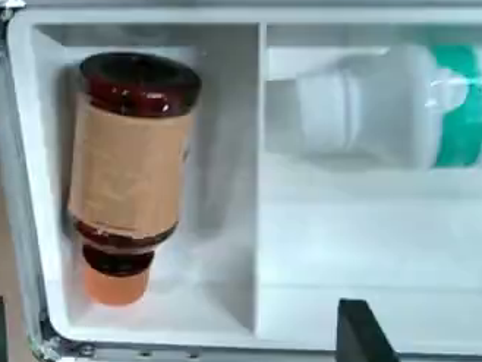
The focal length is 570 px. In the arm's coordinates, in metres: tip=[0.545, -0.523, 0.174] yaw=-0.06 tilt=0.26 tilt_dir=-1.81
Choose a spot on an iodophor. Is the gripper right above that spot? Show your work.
Iodophor: pixel (131, 161)
Spot straight below the gripper: (199, 161)
Offset right in the picture ~ -0.021 m
Offset up in the picture ~ 0.020 m
Picture right, in the arm's axes = (cos(yaw), sin(yaw)) = (cos(-0.06), sin(-0.06)) = (0.998, -0.060)
Picture up, in the arm's axes = (-sin(yaw), cos(yaw)) = (0.060, 0.998)
Move = offset right * picture right + offset up * picture up = -0.021 * (0.998, -0.060) + 0.020 * (0.060, 0.998) = (-0.020, 0.021) m
Goal = tip + move = (0.545, -0.523) + (-0.020, 0.021) = (0.525, -0.502) m
Length of the move = sqrt((-0.020)**2 + 0.021**2) = 0.029 m
Lined up (within 0.02 m)? 0.029 >= 0.02, so no
